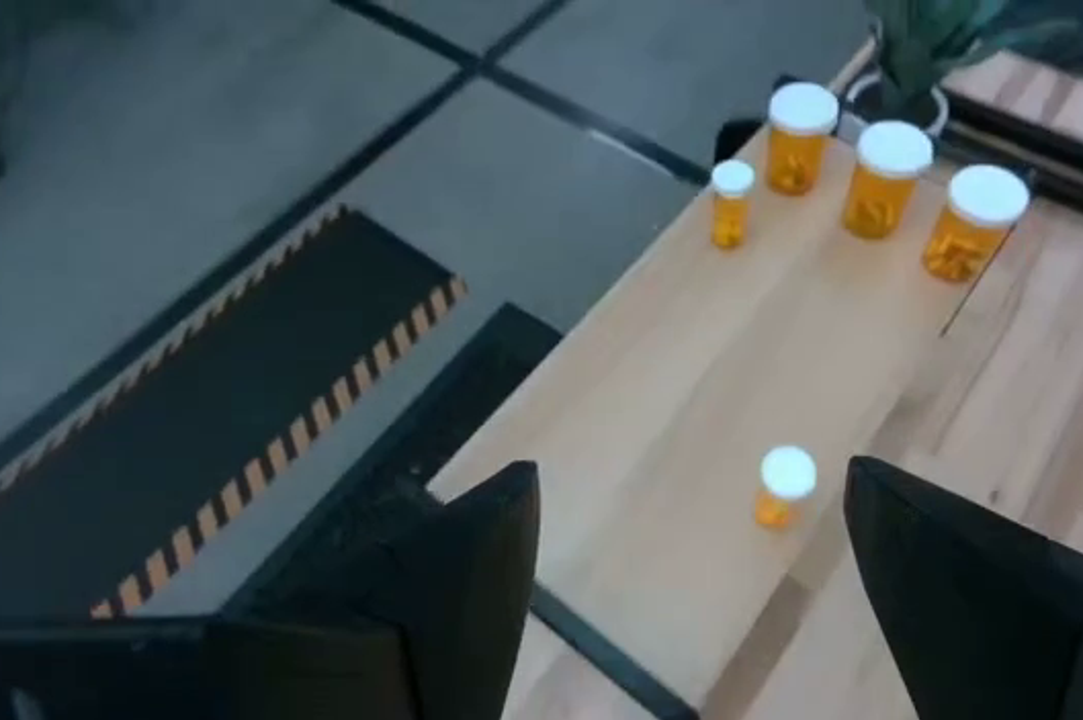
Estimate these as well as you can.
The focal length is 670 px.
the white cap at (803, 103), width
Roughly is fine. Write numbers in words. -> Forty-five millimetres
